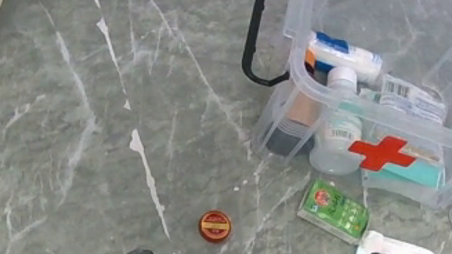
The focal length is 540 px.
Using only one horizontal arrow key, which one, left or right, walks a crosshair from the green packet at (333, 211) onto the small red cap at (214, 221)?
A: right
B: left
B

After a horizontal flip of the picture, which one should I tell a viewer is the leftmost, the green packet at (333, 211) or the small red cap at (214, 221)?
A: the small red cap
B: the green packet
B

